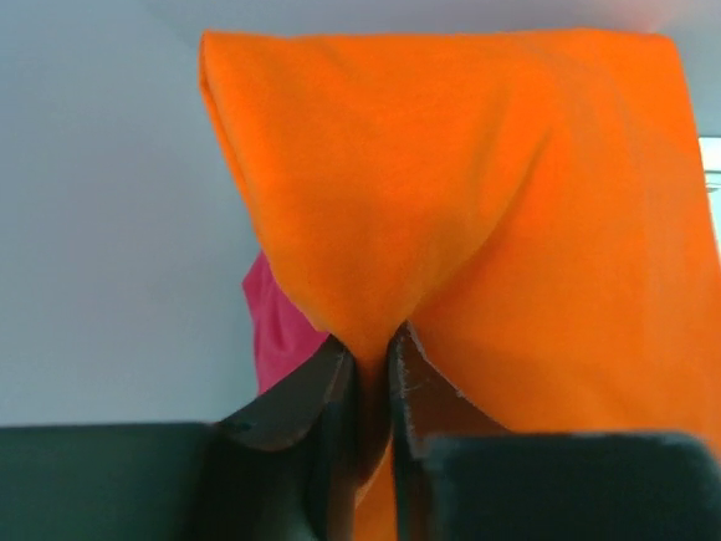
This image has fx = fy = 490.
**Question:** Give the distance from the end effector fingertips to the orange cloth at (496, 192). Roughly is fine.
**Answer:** 56 millimeters.

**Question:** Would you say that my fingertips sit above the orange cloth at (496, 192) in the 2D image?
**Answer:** No.

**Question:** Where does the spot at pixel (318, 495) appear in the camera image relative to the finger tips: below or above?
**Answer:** Below.

